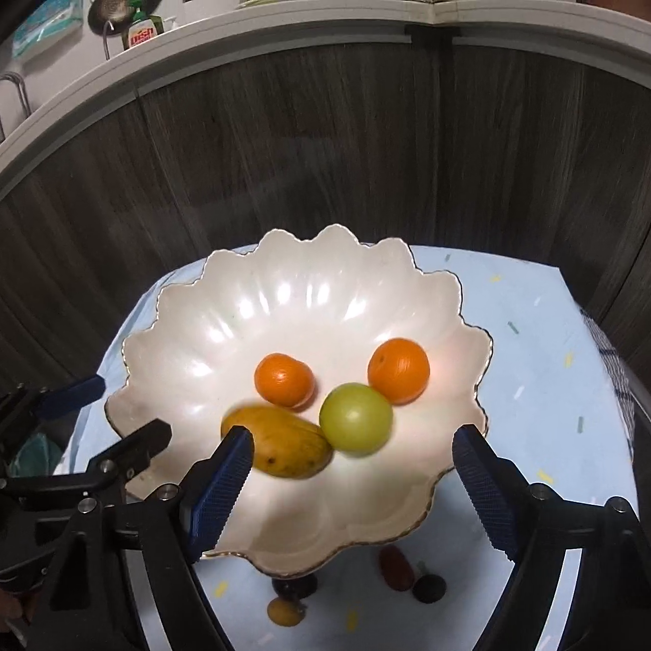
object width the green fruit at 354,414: 46 mm
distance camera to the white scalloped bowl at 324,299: 291 mm
